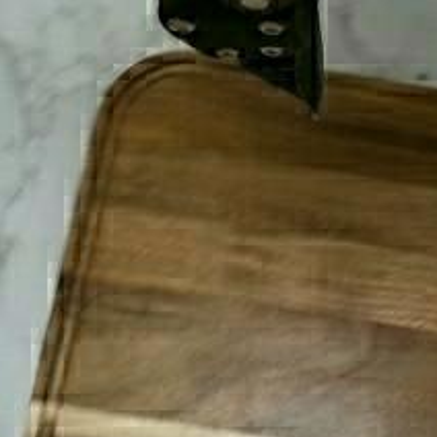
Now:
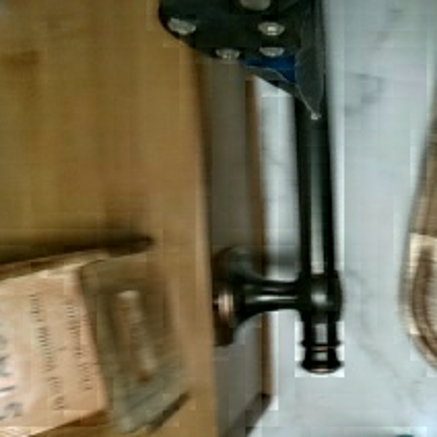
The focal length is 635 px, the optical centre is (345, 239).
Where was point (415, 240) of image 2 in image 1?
[38, 409]
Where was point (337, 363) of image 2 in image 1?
out of view
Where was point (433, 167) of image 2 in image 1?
[60, 325]
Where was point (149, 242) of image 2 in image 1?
out of view
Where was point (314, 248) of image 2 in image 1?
out of view
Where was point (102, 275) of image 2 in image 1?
out of view
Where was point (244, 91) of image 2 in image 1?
out of view
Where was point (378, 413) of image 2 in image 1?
out of view
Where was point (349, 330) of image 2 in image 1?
out of view
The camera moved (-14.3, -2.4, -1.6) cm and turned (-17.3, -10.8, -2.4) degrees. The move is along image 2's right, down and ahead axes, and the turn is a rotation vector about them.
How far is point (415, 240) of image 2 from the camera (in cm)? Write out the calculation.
In image 1: (38, 409)
Lens distortion: small
Without the rotation = (38, 409) rotated by (17.3, 10.8, 2.4) degrees = (180, 199)
Shift in x = 180 - 415 = -235 px
Pixels from centre = 180 - 345 = -165 px
Depth = (focal length * move right - pixels from centre * move ahead) / shift = (635 * (-14.3) - (-165) * (-1.6)) / (-235) = (-9080.5 - 264) / (-235) = -9344.5 / (-235) = 39.8 cm
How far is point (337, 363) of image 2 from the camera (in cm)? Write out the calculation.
In image 1: out of view, so can't triangulate
Estimated depth ~ 34.4 cm
